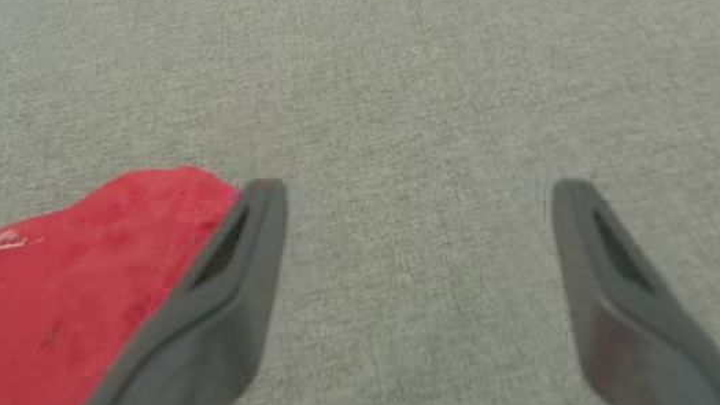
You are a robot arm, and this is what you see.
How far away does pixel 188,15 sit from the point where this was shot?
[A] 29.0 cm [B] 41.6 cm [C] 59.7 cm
A
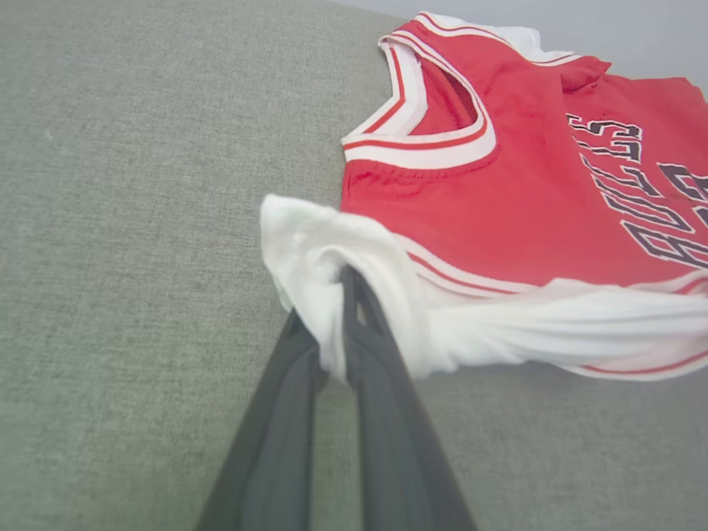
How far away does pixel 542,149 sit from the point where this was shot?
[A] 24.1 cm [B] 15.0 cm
A
